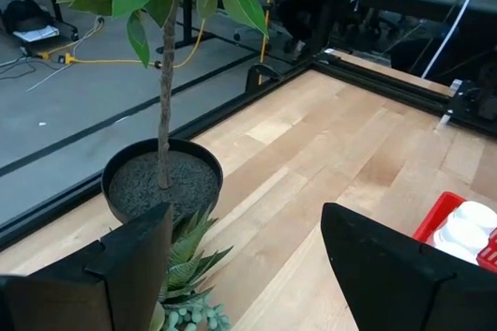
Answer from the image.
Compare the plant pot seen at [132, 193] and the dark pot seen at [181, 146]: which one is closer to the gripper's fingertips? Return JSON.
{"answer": "plant pot"}
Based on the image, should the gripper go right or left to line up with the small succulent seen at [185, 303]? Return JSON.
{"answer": "left"}
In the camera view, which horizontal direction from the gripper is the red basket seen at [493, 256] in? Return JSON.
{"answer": "right"}
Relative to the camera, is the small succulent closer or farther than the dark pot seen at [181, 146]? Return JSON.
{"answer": "closer"}
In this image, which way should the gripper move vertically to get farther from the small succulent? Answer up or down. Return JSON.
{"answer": "up"}
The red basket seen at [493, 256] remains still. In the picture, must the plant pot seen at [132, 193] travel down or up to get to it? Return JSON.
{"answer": "down"}
